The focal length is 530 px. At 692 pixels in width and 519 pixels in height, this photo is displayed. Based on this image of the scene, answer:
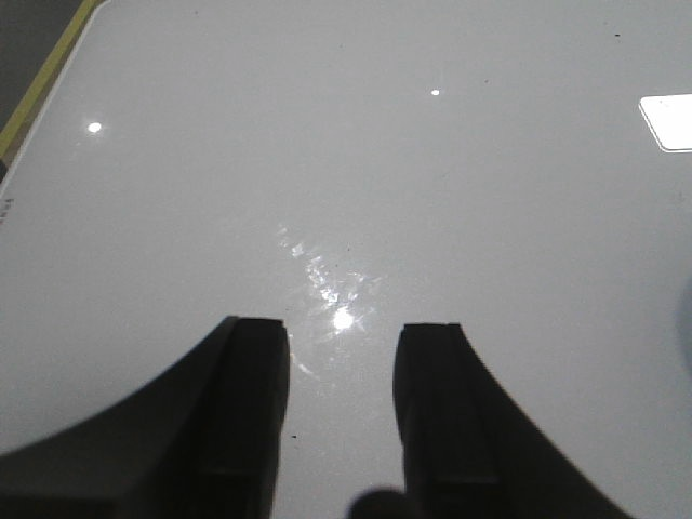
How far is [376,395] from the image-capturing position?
34.8cm

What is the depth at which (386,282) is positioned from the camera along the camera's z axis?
1.324 ft

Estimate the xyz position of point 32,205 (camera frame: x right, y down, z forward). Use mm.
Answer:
(-285, -27, 486)

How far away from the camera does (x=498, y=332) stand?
0.37m

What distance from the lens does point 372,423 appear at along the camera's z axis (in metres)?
0.34

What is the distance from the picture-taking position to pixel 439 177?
0.47 metres

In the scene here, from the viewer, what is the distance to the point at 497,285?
1.295ft

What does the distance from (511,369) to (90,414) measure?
281 millimetres

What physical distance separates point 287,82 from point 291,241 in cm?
22.7

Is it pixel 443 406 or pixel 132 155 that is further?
pixel 132 155

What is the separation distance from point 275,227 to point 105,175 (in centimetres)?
18.5

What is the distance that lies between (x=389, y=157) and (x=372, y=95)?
98mm

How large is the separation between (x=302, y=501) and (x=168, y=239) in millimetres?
239

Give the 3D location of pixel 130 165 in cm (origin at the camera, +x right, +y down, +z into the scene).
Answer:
(-20.8, -6.7, 51.2)

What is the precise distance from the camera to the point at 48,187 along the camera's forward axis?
0.50 m

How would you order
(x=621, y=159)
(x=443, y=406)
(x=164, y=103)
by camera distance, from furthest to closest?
(x=164, y=103)
(x=621, y=159)
(x=443, y=406)

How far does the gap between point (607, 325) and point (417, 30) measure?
0.41 metres

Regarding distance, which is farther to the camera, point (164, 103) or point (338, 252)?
point (164, 103)

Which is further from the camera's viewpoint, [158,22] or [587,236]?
[158,22]

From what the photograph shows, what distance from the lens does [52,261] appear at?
0.44 metres

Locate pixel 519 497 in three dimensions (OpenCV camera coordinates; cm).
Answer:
(2.2, 3.3, 6.8)

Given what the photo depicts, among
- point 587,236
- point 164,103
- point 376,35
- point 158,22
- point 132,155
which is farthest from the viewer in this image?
point 158,22

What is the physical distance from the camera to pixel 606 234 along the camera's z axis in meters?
0.42
